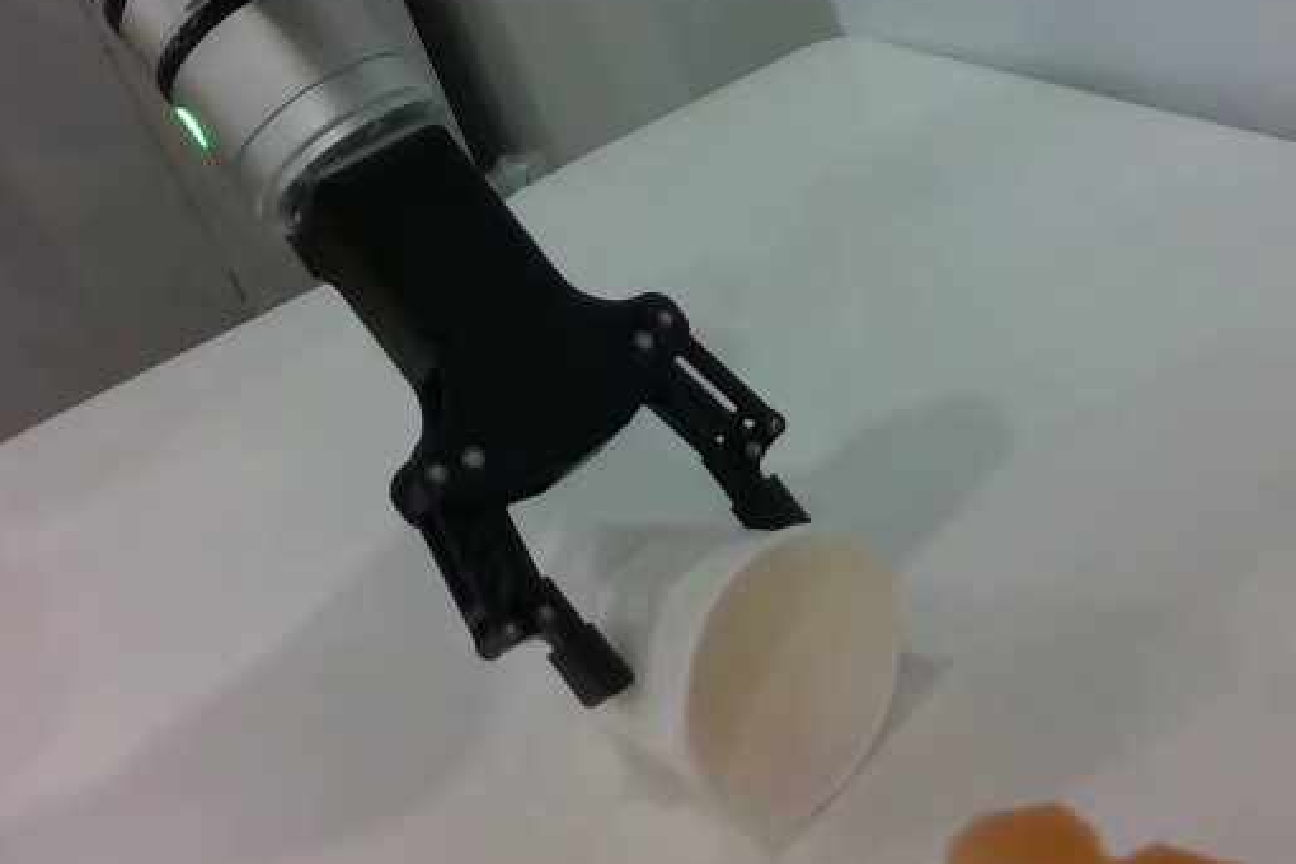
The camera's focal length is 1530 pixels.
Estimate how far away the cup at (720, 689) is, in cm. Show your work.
True size ≈ 6.9 cm
Endpoints: (720, 532), (720, 819)
Apparent size = 819 - 532 = 287 px
Distance from the camera = focal length · true size / apparent size = 1530 · 6.9 / 287 = 36.8 cm
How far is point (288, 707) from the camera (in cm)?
50.0
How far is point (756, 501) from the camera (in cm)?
42.5
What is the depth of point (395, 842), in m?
0.43
